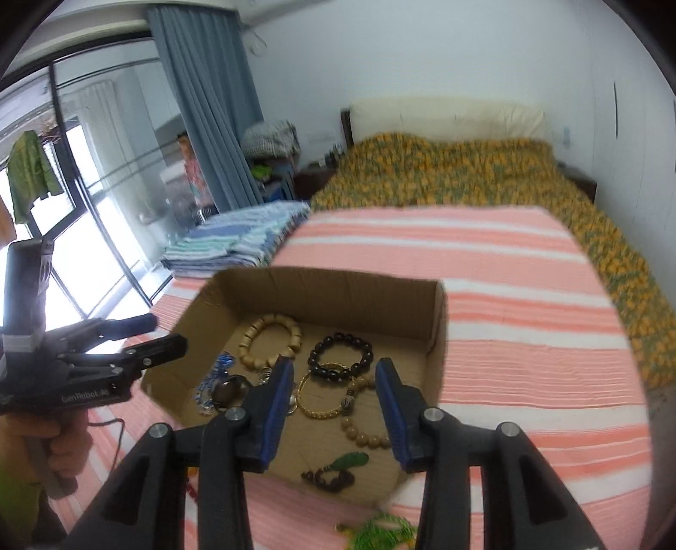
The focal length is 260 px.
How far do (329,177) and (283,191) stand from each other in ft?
1.366

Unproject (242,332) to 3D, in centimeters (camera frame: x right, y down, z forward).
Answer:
(-13.8, 8.3, 35.7)

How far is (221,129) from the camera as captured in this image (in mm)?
1506

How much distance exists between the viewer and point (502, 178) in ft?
4.519

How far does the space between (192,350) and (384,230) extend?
1.303 ft

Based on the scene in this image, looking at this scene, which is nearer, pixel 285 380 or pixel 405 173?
pixel 285 380

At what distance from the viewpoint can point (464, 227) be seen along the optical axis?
46.7cm

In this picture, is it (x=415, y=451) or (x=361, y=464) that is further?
(x=361, y=464)

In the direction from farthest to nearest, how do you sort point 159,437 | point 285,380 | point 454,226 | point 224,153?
1. point 224,153
2. point 454,226
3. point 285,380
4. point 159,437

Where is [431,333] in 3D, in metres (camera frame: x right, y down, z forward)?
(0.103, 0.063, 0.272)

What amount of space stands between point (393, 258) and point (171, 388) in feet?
1.261

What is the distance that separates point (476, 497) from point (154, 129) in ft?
10.835

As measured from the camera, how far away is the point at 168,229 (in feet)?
8.004

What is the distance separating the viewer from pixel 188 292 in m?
0.491

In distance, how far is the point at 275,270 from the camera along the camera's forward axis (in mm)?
301

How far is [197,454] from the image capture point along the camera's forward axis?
0.195 feet

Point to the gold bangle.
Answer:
(320, 414)

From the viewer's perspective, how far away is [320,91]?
1935 millimetres
